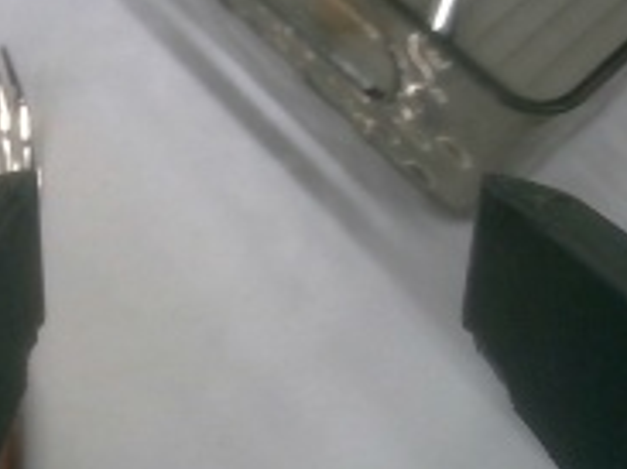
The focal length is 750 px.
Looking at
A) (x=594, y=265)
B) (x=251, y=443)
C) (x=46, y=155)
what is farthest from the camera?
(x=46, y=155)

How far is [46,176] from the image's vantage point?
226mm

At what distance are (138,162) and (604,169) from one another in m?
0.137

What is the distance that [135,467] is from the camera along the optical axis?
0.665 feet

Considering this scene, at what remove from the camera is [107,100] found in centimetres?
23.3

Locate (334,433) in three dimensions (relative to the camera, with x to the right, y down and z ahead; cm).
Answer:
(0.4, 5.3, 20.8)

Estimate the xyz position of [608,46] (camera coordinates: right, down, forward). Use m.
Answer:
(0.088, -0.058, 0.240)

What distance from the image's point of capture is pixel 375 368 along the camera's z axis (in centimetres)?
21.3

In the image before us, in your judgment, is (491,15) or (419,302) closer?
(419,302)

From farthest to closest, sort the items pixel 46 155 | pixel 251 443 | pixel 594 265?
pixel 46 155 > pixel 251 443 > pixel 594 265

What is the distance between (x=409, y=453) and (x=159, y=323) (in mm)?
76

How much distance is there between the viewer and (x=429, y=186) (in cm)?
21.5

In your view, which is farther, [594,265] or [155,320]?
[155,320]

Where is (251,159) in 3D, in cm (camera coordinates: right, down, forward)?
(-1.9, -2.3, 22.9)

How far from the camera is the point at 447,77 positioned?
0.160 metres

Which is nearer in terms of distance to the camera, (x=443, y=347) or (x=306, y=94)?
(x=443, y=347)

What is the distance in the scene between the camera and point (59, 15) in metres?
0.242

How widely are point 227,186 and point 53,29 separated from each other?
85 mm

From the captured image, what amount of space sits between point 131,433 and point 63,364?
28mm

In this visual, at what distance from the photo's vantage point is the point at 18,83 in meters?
0.234

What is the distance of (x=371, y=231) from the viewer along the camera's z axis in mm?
224

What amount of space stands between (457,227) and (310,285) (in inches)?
1.79

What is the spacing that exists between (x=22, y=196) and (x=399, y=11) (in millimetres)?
97
